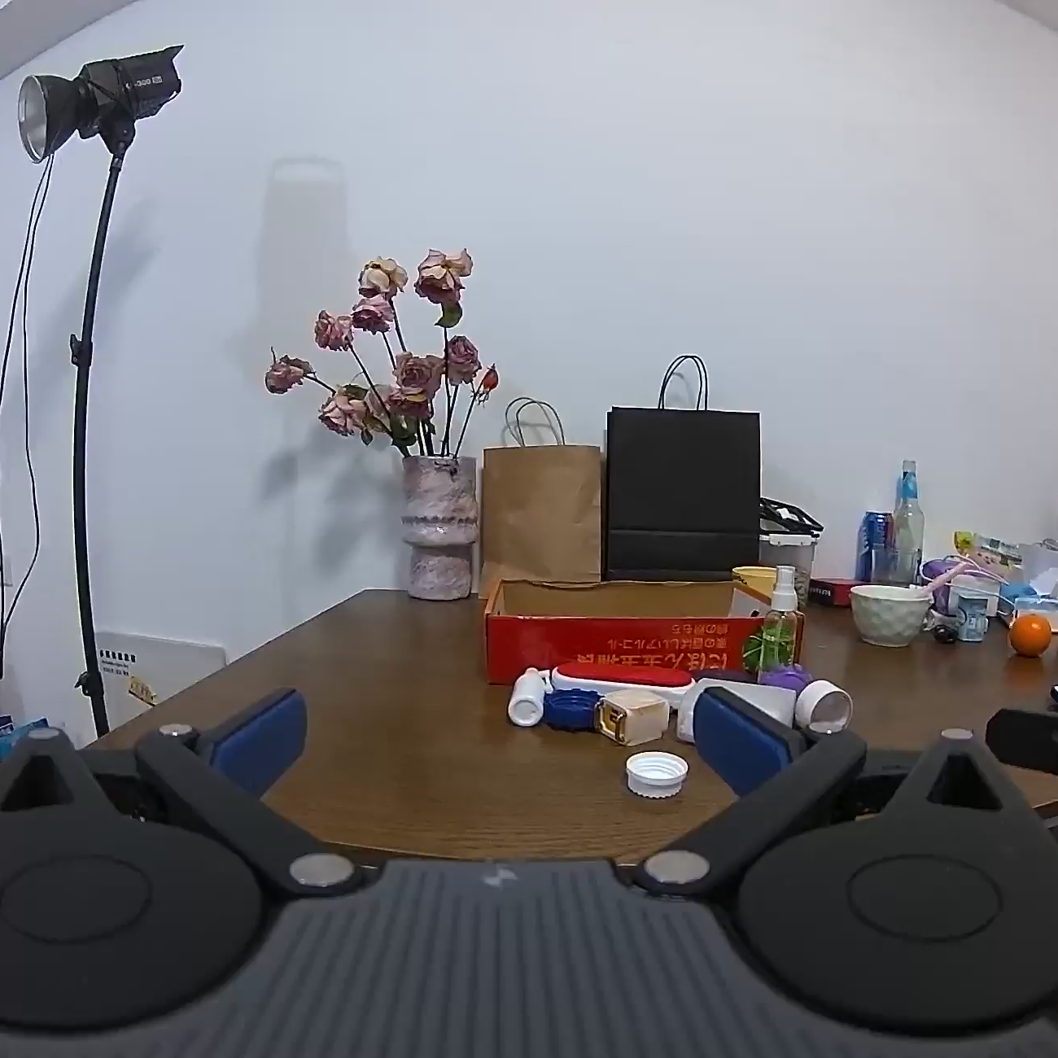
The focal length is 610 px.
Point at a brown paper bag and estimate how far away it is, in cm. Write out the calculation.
Pixel: (538, 490)
Edge pixels: (481, 497), (601, 498)
Apparent span = √((601 − 481)² + (498 − 497)²) = 120 px
Physical span ≈ 20.8 cm
Distance from the camera = focal length × physical span ÷ apparent span = 610 × 20.8 ÷ 120 = 105.7 cm
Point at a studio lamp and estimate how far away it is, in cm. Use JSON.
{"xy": [113, 93], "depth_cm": 68.6}
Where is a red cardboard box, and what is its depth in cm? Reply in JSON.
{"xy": [619, 622], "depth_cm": 57.8}
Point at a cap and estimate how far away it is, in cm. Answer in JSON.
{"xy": [782, 596], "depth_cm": 51.8}
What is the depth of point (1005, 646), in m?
0.628
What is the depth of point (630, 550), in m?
0.969
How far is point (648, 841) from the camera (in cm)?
31.5
